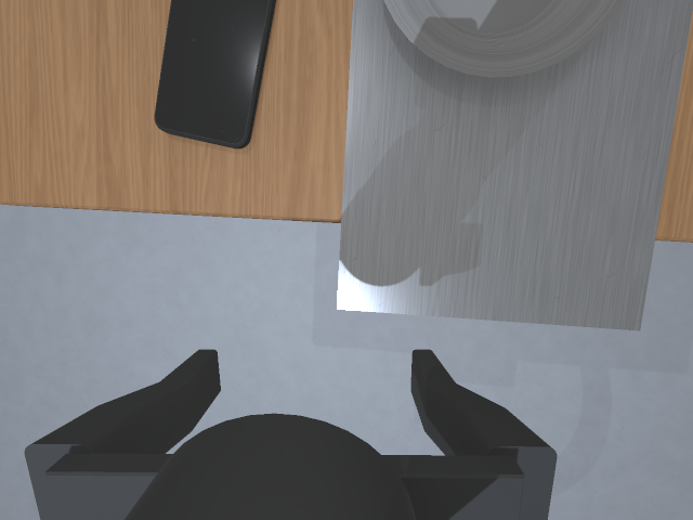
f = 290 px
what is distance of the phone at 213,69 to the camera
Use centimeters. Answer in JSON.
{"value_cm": 19.4}
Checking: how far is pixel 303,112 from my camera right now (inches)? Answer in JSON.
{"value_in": 7.9}
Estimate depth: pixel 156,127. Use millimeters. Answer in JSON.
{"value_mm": 208}
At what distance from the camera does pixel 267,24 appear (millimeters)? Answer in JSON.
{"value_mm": 190}
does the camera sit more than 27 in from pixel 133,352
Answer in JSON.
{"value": true}
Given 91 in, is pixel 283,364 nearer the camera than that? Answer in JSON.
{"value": true}
